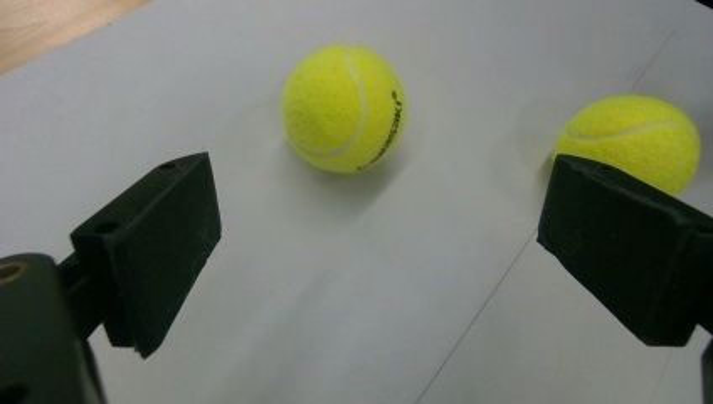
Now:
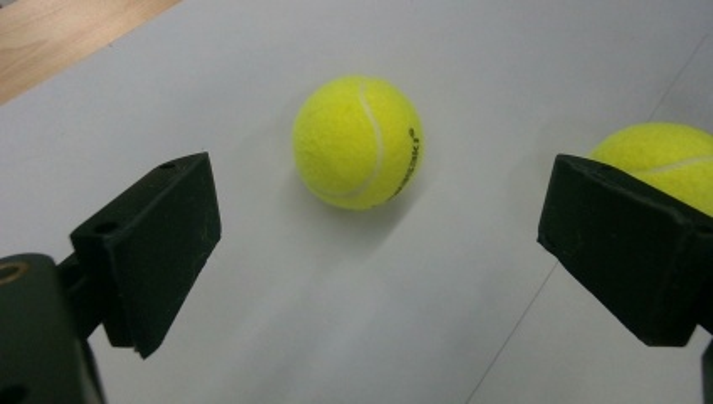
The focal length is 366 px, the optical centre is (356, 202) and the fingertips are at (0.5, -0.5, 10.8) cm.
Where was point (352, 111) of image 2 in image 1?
[338, 71]
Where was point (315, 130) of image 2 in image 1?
[303, 90]
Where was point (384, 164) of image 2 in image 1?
[367, 121]
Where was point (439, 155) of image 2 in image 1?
[424, 128]
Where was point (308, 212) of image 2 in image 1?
[299, 179]
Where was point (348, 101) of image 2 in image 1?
[335, 63]
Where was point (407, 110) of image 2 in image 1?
[390, 75]
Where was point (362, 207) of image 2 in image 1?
[348, 170]
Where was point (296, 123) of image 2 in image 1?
[286, 86]
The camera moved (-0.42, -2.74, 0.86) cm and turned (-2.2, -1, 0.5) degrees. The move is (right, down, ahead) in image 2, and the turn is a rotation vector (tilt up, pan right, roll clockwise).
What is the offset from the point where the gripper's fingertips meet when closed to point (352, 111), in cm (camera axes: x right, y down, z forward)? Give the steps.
Match in image 1: (338, 71)
Lens distortion: small
With the camera's turn undone = (338, 71) rotated by (2.2, 1, -0.5) degrees = (343, 55)
Parallax in y = 55 - 111 = -56 px
Pixels from centre = 55 - 202 = -147 px
Depth = (focal length × move down - pixels from centre × move ahead) / parallax = (366 × (-2.74) - (-147) × 0.86) / (-56) = (-1002.84 - (-126.42)) / (-56) = -876.42 / (-56) = 15.7 cm
Right of the camera = (x - centre x) × depth / focal length = (352 - 356) × 15.7 / 366 = -0.2 cm
Down from the camera = (y - centre y) × depth / focal length = (111 - 202) × 15.7 / 366 = -3.9 cm
From the fingertips = (right, down, depth) - fingertips = (-0.2, -3.9, 15.7) - (0.5, -0.5, 10.8) = (-0.7, -3.4, 4.9) cm
Between the fingers? no
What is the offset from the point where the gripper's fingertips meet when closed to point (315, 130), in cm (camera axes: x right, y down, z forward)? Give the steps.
Match in image 1: (303, 90)
Lens distortion: small
With the camera's turn undone = (303, 90) rotated by (2.2, 1, -0.5) degrees = (308, 75)
Parallax in y = 75 - 130 = -55 px
Pixels from centre = 75 - 202 = -127 px
Depth = (focal length × move down - pixels from centre × move ahead) / parallax = (366 × (-2.74) - (-127) × 0.86) / (-55) = (-1002.84 - (-109.22)) / (-55) = -893.62 / (-55) = 16.2 cm
Right of the camera = (x - centre x) × depth / focal length = (315 - 356) × 16.2 / 366 = -1.8 cm
Down from the camera = (y - centre y) × depth / focal length = (130 - 202) × 16.2 / 366 = -3.2 cm
From the fingertips = (right, down, depth) - fingertips = (-1.8, -3.2, 16.2) - (0.5, -0.5, 10.8) = (-2.3, -2.7, 5.4) cm
Between the fingers? no
